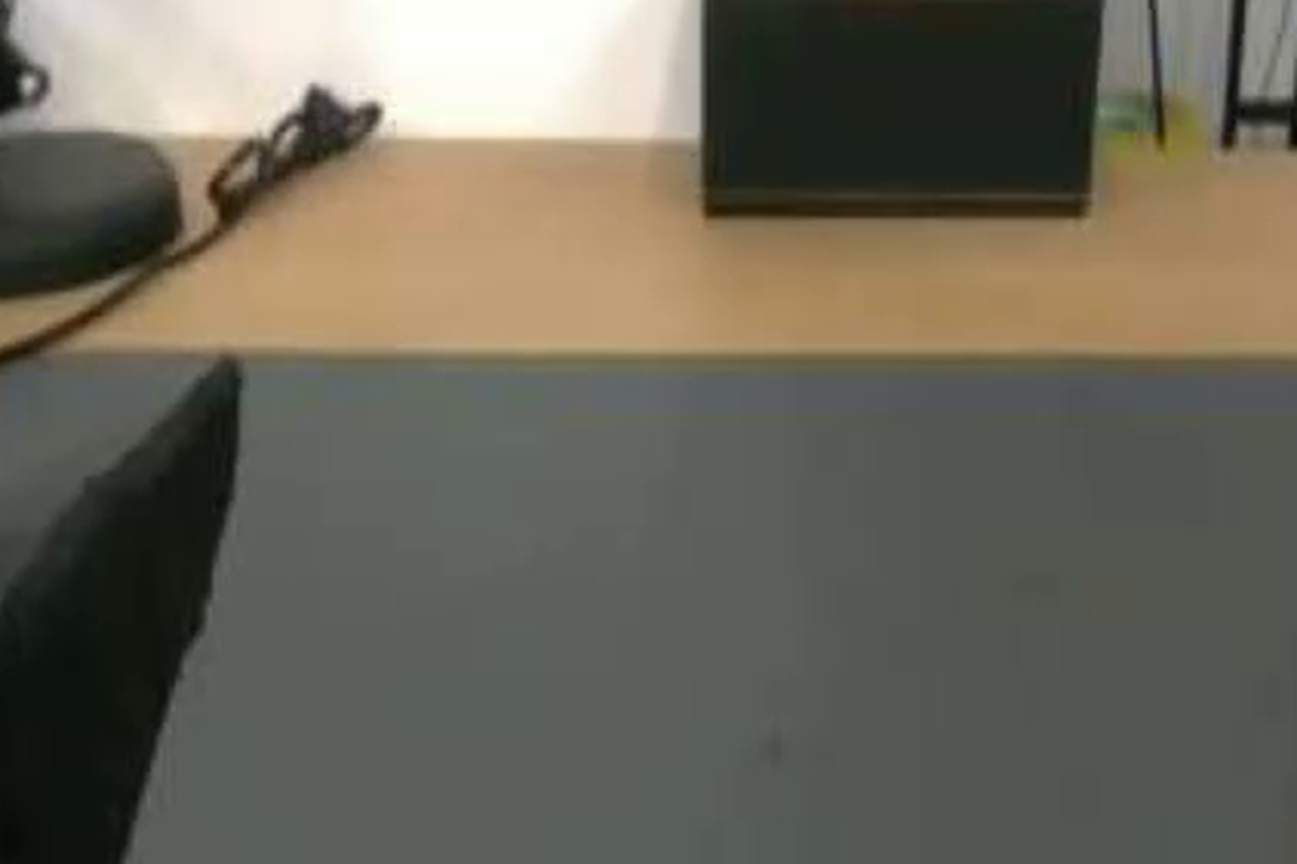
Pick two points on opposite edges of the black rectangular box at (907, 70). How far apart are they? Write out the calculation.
Real size ≈ 19.9 cm
Edges: (702, 70), (1095, 70)
Size in the image = 1095 − 702 = 393 px
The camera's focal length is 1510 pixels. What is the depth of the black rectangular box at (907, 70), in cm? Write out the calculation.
Distance = focal length × real size / size in the image = 1510 × 19.9 / 393 = 76.5 cm
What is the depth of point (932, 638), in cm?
47.2
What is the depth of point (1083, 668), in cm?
45.9
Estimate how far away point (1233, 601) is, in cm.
48.5
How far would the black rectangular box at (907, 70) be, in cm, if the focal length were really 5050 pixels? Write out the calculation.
Distance = focal length × real size / size in the image = 5050 × 19.9 / 393 = 255.7 cm
